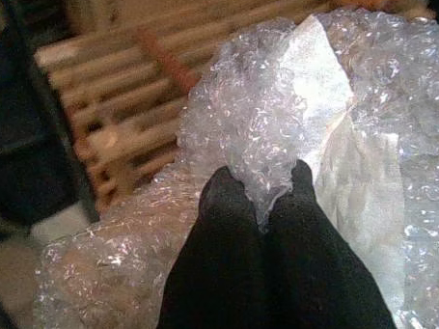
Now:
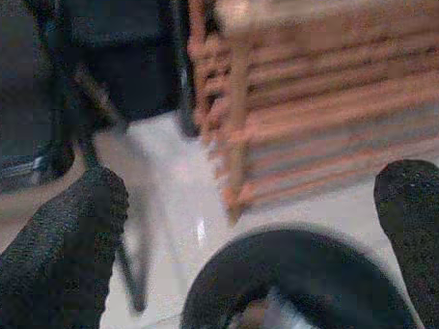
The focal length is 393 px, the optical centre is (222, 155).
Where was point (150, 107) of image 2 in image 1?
[49, 205]
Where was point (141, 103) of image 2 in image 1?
[39, 204]
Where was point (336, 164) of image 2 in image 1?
hidden
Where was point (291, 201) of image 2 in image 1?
hidden
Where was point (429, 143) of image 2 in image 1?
hidden
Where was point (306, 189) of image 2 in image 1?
hidden
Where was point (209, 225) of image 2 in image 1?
hidden
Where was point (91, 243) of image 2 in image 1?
on the gripper
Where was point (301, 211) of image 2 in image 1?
hidden
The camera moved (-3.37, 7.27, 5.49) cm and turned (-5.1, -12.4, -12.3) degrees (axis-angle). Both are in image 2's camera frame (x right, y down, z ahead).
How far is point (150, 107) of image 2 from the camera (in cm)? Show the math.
In image 1: (49, 205)
Lens distortion: small
Corrected for the turn = (49, 205) rotated by (5.1, 12.4, 12.3) degrees = (140, 141)
Disparity in y = 141 - 107 = 34 px
Pixels from centre = 141 - 155 = -14 px
Depth = (focal length * move down - pixels from centre * move ahead) / disparity = (393 * 7.27 - (-14) * 5.49) / 34 = (2857.11 - (-76.86)) / 34 = 2933.97 / 34 = 86.3 cm
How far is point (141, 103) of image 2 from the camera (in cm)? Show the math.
In image 1: (39, 204)
Lens distortion: small
Corrected for the turn = (39, 204) rotated by (5.1, 12.4, 12.3) degrees = (132, 138)
Disparity in y = 138 - 103 = 35 px
Pixels from centre = 138 - 155 = -17 px
Depth = (focal length * move down - pixels from centre * move ahead) / disparity = (393 * 7.27 - (-17) * 5.49) / 35 = (2857.11 - (-93.33)) / 35 = 2950.44 / 35 = 84.3 cm
